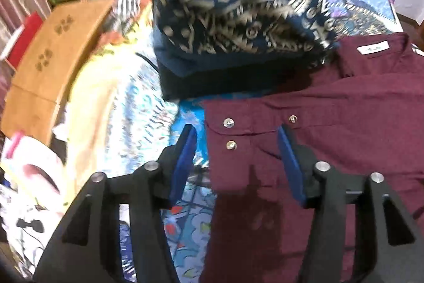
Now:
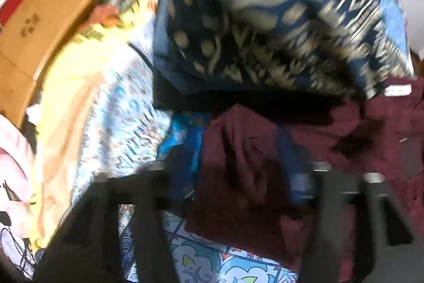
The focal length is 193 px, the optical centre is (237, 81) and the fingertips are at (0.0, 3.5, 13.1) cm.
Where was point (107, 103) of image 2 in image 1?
[125, 98]
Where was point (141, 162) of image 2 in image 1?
[158, 143]
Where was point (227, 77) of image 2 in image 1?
[205, 52]
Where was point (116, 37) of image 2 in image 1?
[125, 49]
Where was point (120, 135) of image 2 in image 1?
[139, 124]
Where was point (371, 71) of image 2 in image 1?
[320, 26]
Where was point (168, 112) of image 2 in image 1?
[175, 101]
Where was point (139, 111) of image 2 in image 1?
[151, 104]
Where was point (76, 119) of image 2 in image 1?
[102, 114]
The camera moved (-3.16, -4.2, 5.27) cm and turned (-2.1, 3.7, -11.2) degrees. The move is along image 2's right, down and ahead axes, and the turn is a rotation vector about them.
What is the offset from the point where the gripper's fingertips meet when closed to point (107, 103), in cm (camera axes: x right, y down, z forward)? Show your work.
Match in image 1: (125, 98)
Lens distortion: too large to triangulate
Estimated depth ≈ 17.8 cm
Right of the camera ≈ -14.5 cm
Down from the camera ≈ 2.5 cm
From the fingertips = (right, down, depth) - fingertips = (-14.5, 2.5, 17.8) - (0.0, 3.5, 13.1) = (-14.5, -1.0, 4.7) cm
Between the fingers? no
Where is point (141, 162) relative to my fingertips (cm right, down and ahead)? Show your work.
Match in image 1: (158, 143)
Lens distortion: too large to triangulate
Estimated depth ≈ 19.0 cm
Right of the camera ≈ -11.2 cm
Down from the camera ≈ 9.5 cm
From the fingertips = (right, down, depth) - fingertips = (-11.2, 9.5, 19.0) - (0.0, 3.5, 13.1) = (-11.2, 6.0, 5.9) cm
Between the fingers? no
